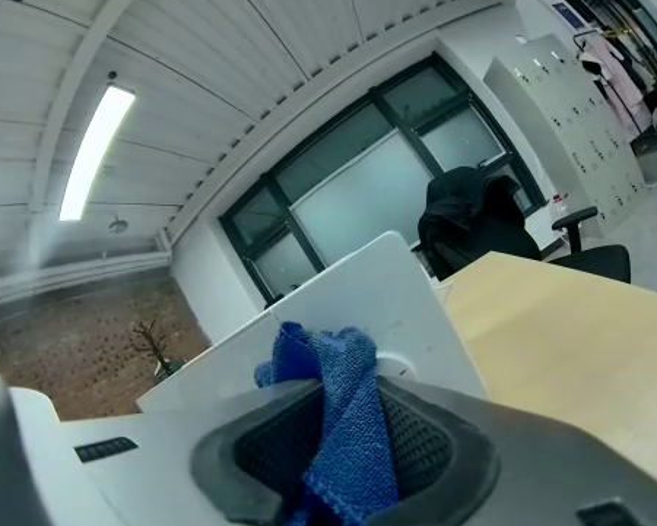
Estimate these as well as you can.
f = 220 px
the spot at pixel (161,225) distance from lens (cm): 283
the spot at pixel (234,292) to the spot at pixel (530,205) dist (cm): 384
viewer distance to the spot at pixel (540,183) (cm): 170
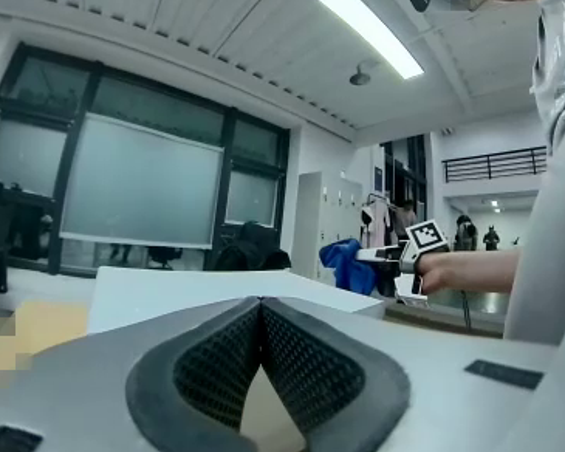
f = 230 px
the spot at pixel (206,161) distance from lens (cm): 267
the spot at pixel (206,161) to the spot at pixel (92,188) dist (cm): 133
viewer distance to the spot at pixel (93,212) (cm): 193
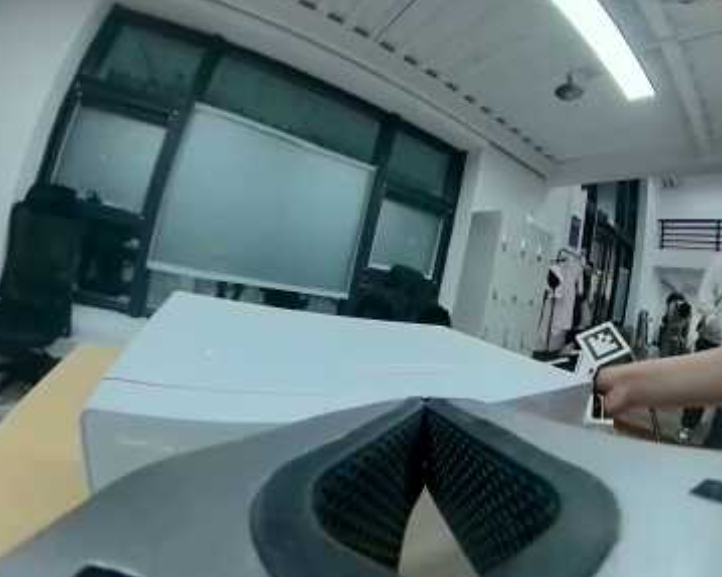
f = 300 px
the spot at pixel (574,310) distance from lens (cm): 327
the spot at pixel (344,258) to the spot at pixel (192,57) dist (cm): 219
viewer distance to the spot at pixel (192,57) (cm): 200
